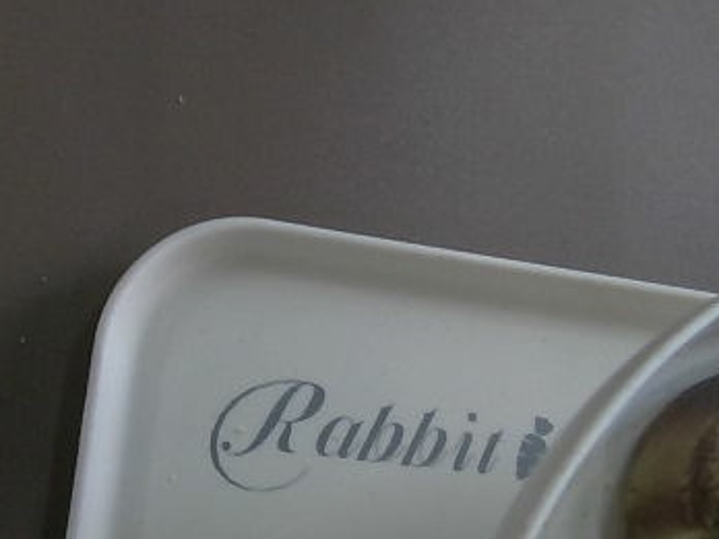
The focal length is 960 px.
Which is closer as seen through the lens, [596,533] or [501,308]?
[596,533]

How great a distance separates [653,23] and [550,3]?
0.033 m

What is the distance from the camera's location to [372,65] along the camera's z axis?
0.259 metres

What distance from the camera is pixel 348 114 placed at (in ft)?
0.834

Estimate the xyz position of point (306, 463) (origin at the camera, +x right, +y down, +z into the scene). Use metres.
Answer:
(-0.013, 0.047, 0.230)

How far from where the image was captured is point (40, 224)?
0.228m

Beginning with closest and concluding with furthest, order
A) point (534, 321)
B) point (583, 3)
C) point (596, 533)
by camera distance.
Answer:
point (596, 533), point (534, 321), point (583, 3)

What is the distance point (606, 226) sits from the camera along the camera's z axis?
268mm

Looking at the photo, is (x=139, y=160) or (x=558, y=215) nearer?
(x=139, y=160)

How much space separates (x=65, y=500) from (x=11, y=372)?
32mm

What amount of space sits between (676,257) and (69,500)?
0.572ft

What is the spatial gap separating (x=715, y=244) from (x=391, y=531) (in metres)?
0.125

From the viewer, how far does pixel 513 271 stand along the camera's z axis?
0.814 ft

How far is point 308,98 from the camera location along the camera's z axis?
25.2 centimetres

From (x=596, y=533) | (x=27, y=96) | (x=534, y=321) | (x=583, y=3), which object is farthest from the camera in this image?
(x=583, y=3)

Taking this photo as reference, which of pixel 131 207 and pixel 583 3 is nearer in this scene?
pixel 131 207

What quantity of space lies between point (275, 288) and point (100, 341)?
4.6 cm

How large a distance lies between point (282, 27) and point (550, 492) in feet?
0.474

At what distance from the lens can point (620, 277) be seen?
0.870ft

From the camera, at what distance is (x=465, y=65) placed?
26.7cm

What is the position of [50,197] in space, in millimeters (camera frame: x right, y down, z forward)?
(-73, -17, 230)

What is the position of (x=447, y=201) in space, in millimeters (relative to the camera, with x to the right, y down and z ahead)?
(23, -18, 256)

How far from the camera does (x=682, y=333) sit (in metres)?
0.182
